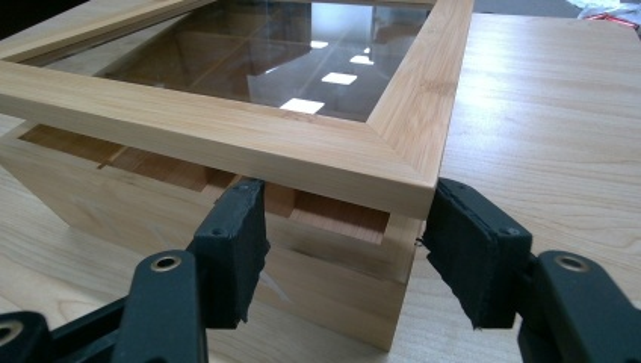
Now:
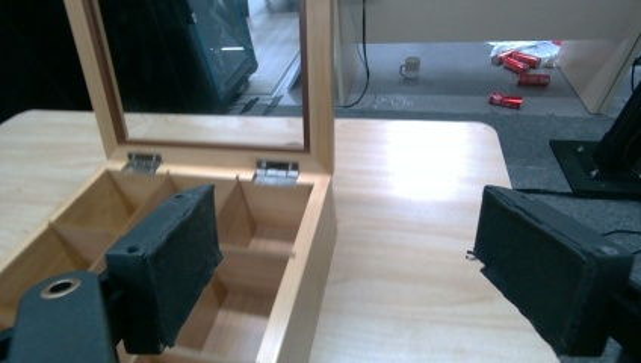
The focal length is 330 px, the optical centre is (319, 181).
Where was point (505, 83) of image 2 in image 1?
hidden
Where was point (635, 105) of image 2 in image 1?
out of view
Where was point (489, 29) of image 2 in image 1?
out of view
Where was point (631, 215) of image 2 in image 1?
out of view
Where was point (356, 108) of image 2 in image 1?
hidden
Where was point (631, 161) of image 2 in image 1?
out of view
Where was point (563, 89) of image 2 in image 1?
out of view
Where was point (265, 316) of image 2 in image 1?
hidden
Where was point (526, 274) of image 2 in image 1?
on the gripper
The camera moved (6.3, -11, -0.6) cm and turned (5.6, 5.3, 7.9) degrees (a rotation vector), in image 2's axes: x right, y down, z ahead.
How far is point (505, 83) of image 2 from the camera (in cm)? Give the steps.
Same point in image 1: hidden, so can't triangulate
Depth by eye ≈ 173.4 cm
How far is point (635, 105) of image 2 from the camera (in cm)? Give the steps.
Same point in image 1: out of view, so can't triangulate
Depth by eye ≈ 102.5 cm
